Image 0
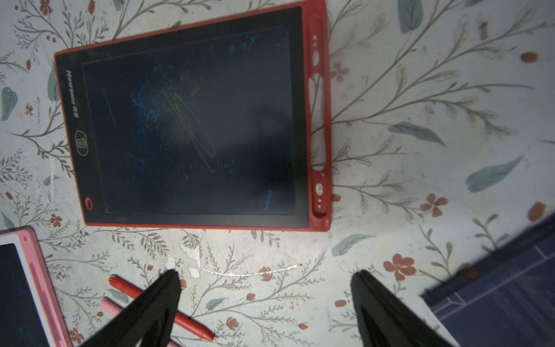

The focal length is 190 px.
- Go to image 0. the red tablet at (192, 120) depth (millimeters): 149
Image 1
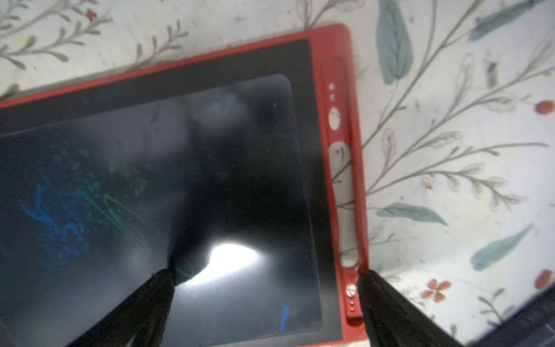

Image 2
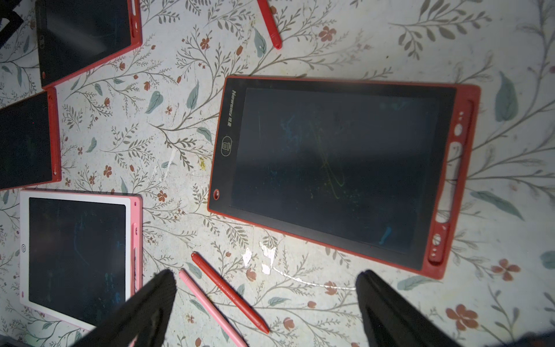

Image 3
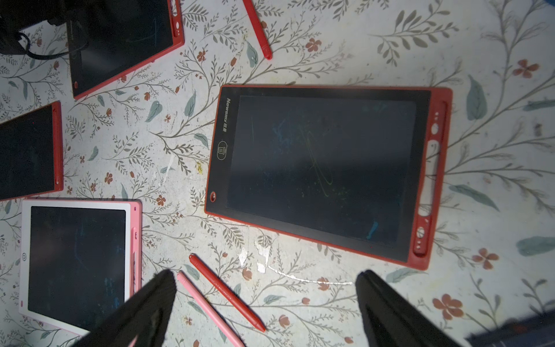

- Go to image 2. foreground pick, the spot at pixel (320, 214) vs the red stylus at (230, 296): spot at pixel (320, 214)
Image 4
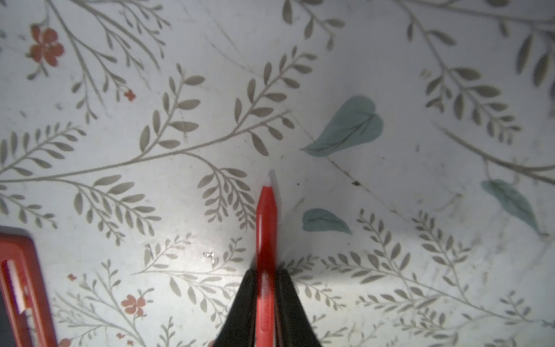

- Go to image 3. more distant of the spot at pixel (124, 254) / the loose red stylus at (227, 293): spot at pixel (124, 254)
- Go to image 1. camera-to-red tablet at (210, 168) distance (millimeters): 85
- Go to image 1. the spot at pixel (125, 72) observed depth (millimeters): 76
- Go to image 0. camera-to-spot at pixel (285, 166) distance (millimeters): 140
